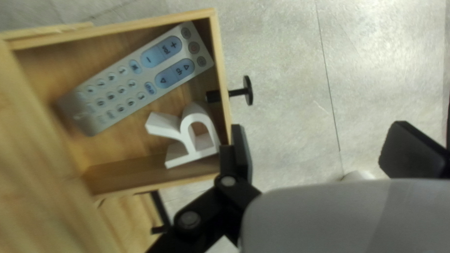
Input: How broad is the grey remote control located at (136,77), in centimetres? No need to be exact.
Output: 5
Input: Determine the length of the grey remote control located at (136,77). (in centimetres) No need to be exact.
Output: 15
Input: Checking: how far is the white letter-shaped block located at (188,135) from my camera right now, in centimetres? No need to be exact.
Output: 25
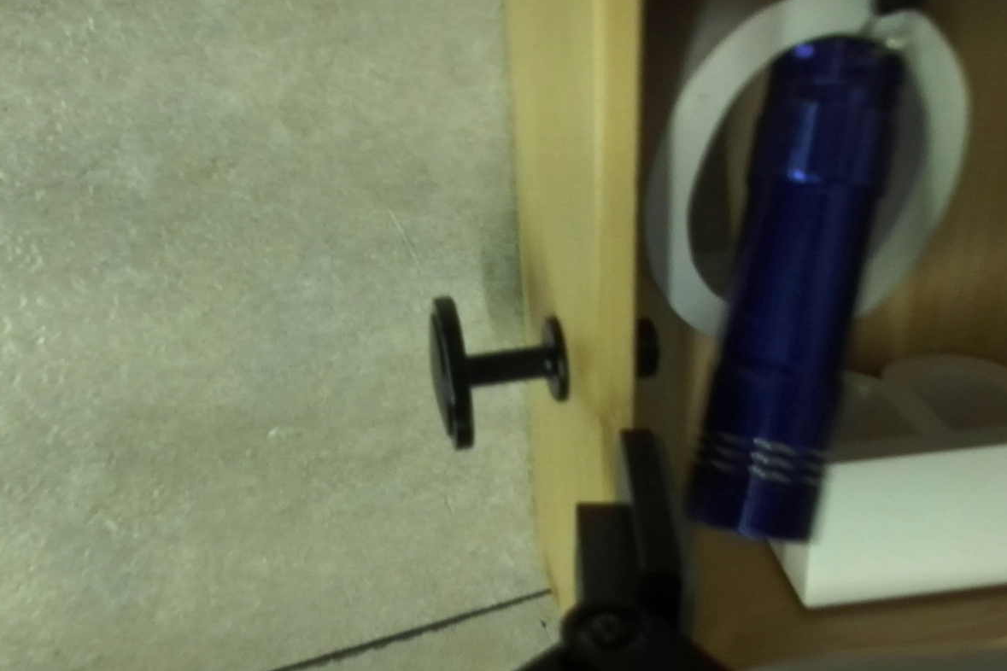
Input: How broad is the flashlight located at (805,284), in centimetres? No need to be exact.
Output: 2
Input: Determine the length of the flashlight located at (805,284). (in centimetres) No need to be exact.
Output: 9
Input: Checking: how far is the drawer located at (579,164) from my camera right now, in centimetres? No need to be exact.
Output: 14
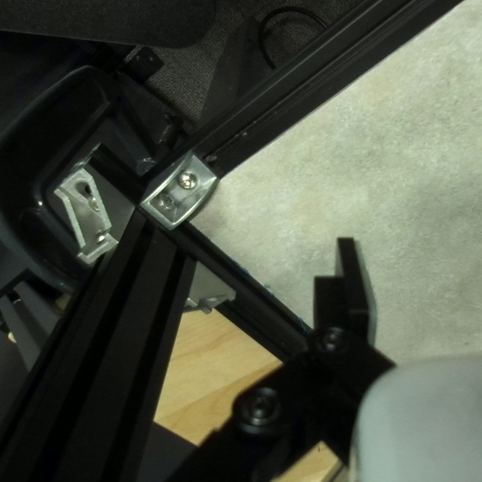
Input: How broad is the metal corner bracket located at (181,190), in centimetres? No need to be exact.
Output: 2
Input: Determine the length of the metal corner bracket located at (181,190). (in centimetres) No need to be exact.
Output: 3
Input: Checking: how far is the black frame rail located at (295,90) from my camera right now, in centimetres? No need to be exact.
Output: 21
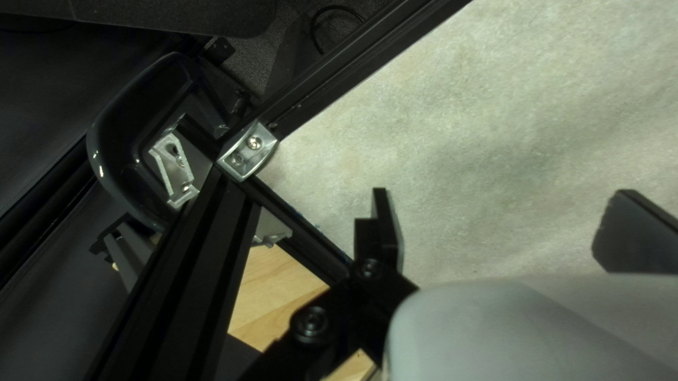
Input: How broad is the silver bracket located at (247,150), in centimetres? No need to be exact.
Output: 2
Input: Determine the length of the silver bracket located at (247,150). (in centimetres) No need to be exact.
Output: 3
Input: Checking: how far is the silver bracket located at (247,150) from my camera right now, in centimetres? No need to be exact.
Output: 23
